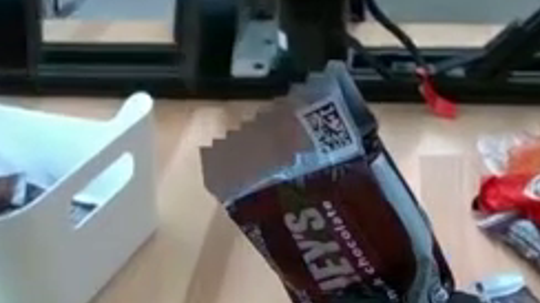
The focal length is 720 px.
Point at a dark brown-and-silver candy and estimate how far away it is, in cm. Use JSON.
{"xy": [326, 215], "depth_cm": 9.5}
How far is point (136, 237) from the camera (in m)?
0.411
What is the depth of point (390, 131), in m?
0.543
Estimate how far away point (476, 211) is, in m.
0.455
